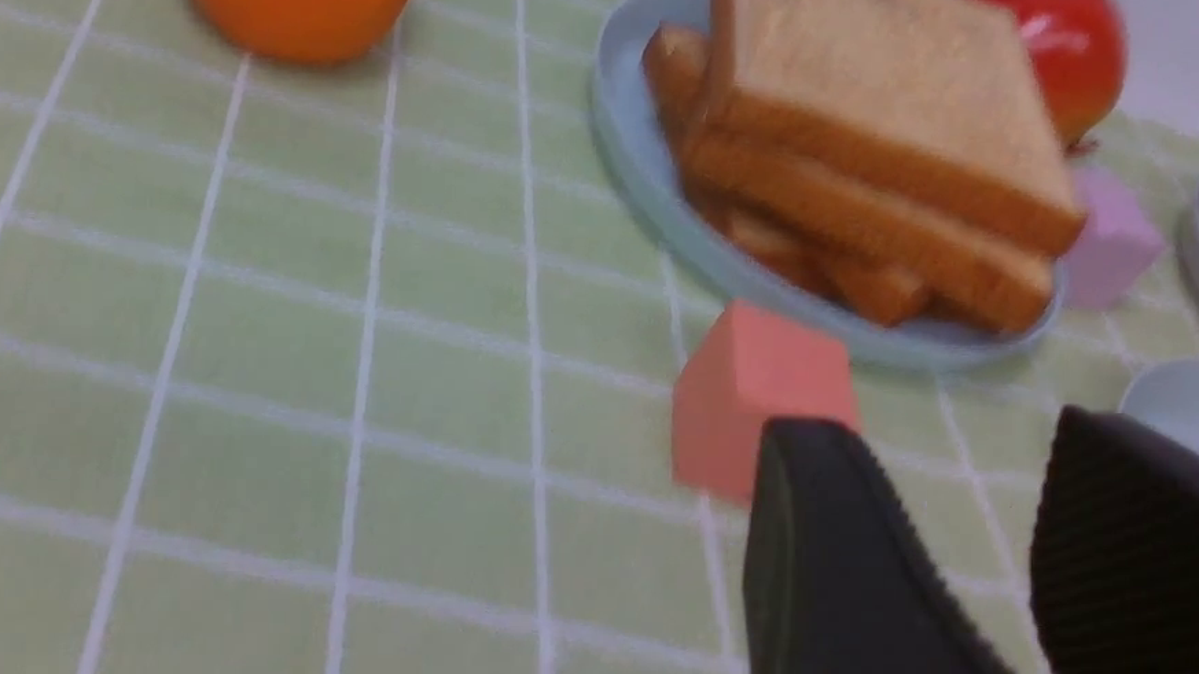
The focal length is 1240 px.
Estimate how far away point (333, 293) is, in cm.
32.2
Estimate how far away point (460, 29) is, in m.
0.448
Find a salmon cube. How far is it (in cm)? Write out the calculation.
Position in the image: (740, 375)
Endpoints: (728, 503), (800, 326)
Size in the image = √((800 - 728)² + (503 - 326)²) = 191 px
Real size ≈ 4.9 cm
Depth = focal length × real size / size in the image = 1240 × 4.9 / 191 = 31.8 cm
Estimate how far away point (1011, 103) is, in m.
0.395
